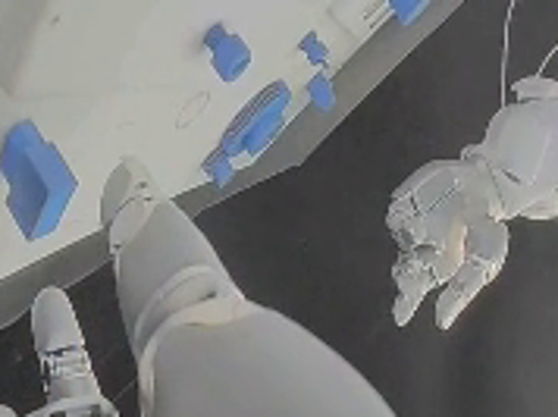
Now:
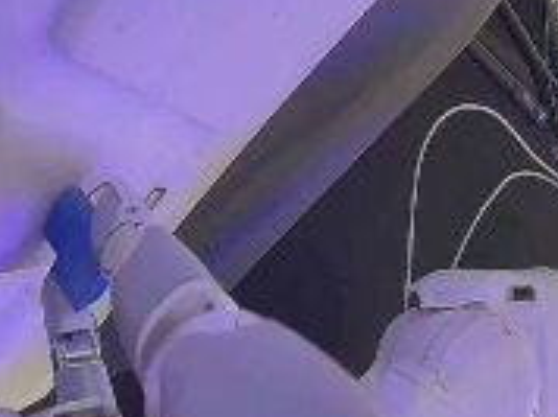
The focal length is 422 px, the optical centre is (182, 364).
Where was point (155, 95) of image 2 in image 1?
out of view
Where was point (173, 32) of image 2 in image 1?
out of view
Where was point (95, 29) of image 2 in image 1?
out of view
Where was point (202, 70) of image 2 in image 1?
out of view
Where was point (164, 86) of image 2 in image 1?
out of view
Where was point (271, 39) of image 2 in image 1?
out of view
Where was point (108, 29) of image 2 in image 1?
out of view
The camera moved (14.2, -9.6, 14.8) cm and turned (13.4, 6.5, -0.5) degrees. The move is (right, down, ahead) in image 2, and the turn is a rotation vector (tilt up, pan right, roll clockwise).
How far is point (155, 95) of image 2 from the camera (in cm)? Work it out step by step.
In image 1: out of view, so can't triangulate
Estimated depth ~ 12.3 cm
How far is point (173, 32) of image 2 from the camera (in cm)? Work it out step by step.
In image 1: out of view, so can't triangulate
Estimated depth ~ 10.4 cm
